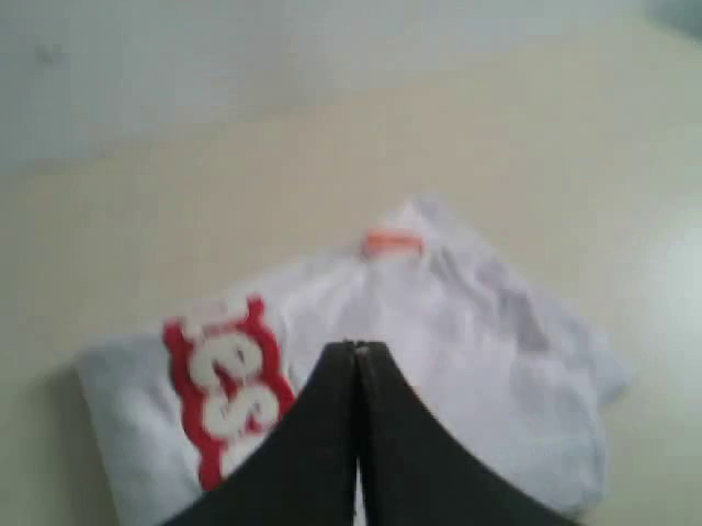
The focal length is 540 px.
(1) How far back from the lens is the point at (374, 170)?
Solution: About 61.3 centimetres.
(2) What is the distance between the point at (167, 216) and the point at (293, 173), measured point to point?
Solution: 14.4 centimetres
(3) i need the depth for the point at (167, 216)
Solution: Maybe 54.0 centimetres.
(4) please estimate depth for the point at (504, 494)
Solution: Depth: 6.3 centimetres.
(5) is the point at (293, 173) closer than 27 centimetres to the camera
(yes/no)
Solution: No
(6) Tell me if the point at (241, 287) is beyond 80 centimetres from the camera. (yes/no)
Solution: No
